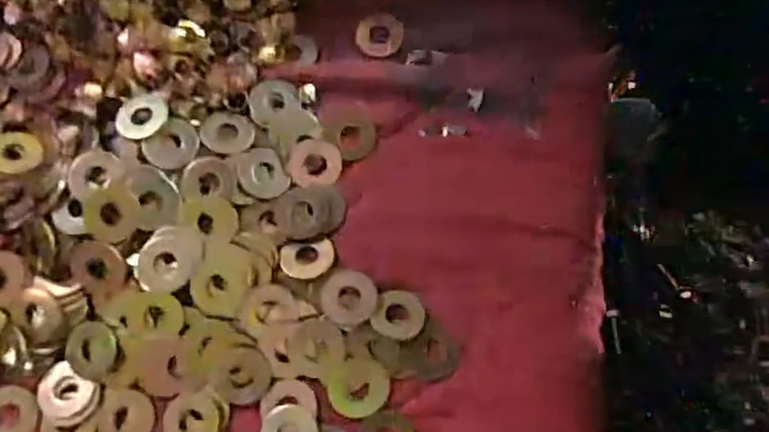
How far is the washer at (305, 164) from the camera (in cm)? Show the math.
Opposite edges: (286, 164), (342, 163)
Actual size: about 2.7 cm
Size in pixels = sqrt((342 - 286)^2 + (164 - 163)^2) = 56 px
Focal length: about 660 px
Depth = focal length * actual size / size in pixels = 660 * 2.7 / 56 = 31.8 cm
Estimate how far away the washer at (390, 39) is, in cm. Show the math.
Opposite edges: (354, 35), (404, 35)
Actual size: about 2.5 cm
Size in pixels = 404 - 354 = 50 px
Depth = focal length * actual size / size in pixels = 660 * 2.5 / 50 = 33.0 cm
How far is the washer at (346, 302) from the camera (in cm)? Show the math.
Opposite edges: (319, 296), (378, 296)
Actual size: about 2.6 cm
Size in pixels = 378 - 319 = 59 px
Depth = focal length * actual size / size in pixels = 660 * 2.6 / 59 = 29.1 cm
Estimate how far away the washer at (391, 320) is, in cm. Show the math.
Opposite edges: (370, 317), (426, 317)
Actual size: about 2.5 cm
Size in pixels = 426 - 370 = 56 px
Depth = focal length * actual size / size in pixels = 660 * 2.5 / 56 = 29.5 cm
